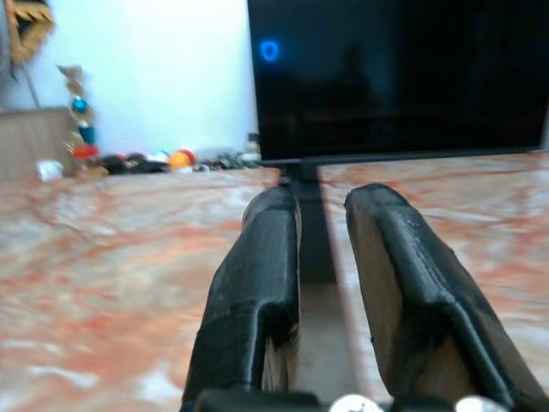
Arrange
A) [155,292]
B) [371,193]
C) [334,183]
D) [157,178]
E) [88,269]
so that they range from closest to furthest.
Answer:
[371,193] → [155,292] → [88,269] → [334,183] → [157,178]

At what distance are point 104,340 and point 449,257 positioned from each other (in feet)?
1.25

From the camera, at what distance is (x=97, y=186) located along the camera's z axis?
3.009ft

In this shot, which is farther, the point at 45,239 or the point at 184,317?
the point at 45,239

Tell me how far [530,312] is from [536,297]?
0.03 metres

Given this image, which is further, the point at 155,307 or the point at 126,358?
the point at 155,307

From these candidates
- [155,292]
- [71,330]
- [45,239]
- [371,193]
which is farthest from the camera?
[45,239]

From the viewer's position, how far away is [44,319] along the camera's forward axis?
39.1 centimetres

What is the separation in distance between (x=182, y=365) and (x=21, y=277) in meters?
0.33

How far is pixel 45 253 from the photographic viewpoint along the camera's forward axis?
550 mm

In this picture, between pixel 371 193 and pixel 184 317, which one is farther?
pixel 184 317

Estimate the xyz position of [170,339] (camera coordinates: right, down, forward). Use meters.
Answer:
(-0.105, 0.140, 0.348)

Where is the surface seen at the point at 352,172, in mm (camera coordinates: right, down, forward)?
(199, -76, 862)

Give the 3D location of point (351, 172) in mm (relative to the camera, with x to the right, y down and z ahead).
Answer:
(196, -74, 856)

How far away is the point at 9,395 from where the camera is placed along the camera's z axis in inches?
11.67

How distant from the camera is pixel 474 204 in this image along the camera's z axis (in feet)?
1.99

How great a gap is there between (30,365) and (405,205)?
15.54 inches

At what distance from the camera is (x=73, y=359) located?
33.1 cm

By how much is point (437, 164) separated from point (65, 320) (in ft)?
2.82

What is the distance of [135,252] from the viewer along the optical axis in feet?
1.75

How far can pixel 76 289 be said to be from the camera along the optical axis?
447 millimetres

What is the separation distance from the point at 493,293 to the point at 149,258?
0.45m

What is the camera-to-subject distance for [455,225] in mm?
537
